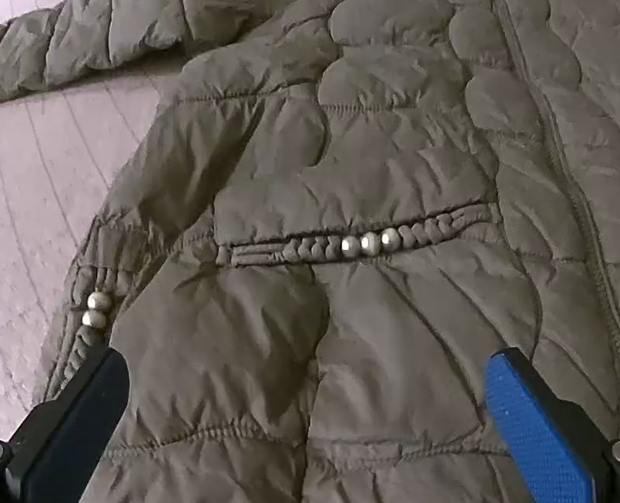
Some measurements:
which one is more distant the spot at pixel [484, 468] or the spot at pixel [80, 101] The spot at pixel [80, 101].
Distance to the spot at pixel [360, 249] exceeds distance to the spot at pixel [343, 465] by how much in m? 0.054 meters.
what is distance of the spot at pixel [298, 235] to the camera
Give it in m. 0.222 meters.
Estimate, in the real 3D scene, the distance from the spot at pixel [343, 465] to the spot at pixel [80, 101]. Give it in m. 0.330 meters.
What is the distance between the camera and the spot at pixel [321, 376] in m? 0.190 meters.
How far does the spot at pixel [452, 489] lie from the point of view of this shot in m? 0.153 meters.
